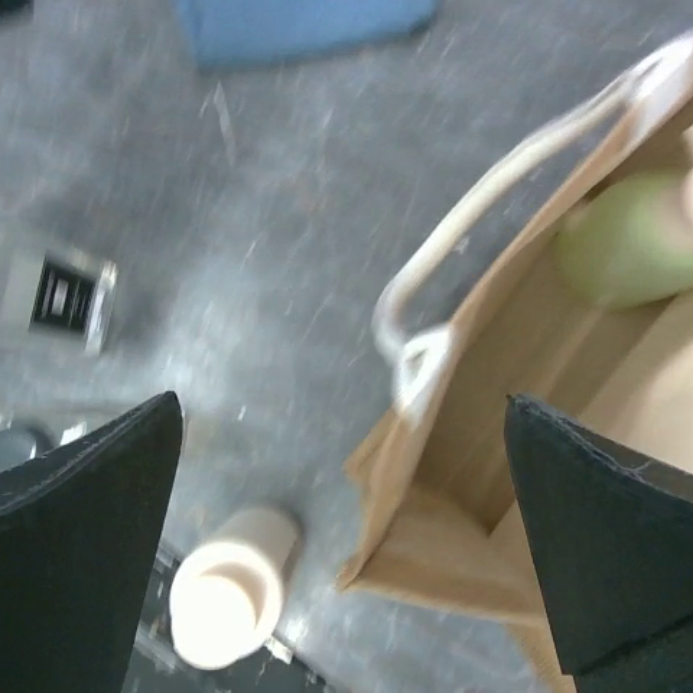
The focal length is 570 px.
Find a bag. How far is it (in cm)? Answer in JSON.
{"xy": [442, 545], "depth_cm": 27.4}
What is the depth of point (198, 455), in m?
0.471
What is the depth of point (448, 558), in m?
0.253
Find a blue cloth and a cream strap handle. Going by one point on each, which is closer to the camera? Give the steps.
Blue cloth: at (230, 32), depth ≈ 47.2 cm
Cream strap handle: at (654, 85), depth ≈ 23.0 cm
Depths: 23.0 < 47.2
Closer to the camera: cream strap handle
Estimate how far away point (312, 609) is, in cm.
45.8
